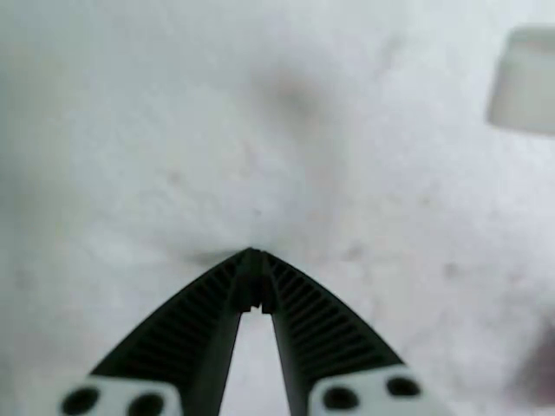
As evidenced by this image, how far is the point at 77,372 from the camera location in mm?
175

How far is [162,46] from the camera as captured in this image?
109 millimetres

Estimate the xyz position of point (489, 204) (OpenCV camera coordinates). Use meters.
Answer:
(0.073, -0.001, 0.136)

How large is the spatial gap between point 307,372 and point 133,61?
0.307ft

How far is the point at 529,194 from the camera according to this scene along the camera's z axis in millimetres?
134

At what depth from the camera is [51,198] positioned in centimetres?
13.2

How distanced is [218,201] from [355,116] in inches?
2.10

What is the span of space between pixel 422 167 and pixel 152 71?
0.09 metres

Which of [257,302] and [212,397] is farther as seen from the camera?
[257,302]

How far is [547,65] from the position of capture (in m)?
0.11

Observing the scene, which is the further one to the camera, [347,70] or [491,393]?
[491,393]

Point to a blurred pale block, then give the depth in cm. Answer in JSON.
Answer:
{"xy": [525, 78], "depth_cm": 11.4}

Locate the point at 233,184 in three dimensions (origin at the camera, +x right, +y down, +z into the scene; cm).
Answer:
(-1.5, -0.8, 13.1)

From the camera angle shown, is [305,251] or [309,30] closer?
[309,30]

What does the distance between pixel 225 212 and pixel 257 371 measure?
7.7 centimetres

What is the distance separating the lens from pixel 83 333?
0.16 m

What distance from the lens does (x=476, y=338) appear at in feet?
0.55

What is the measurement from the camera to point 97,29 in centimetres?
10.7
